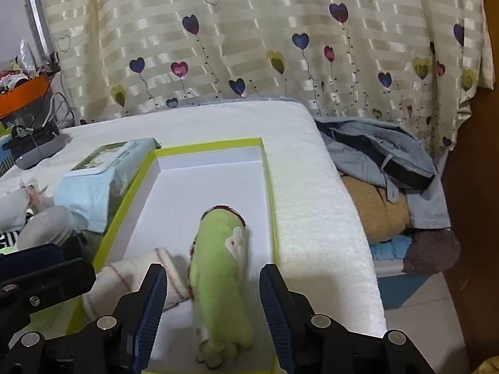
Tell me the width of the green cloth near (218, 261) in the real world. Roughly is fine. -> about 3 centimeters
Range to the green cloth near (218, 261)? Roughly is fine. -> about 16 centimeters
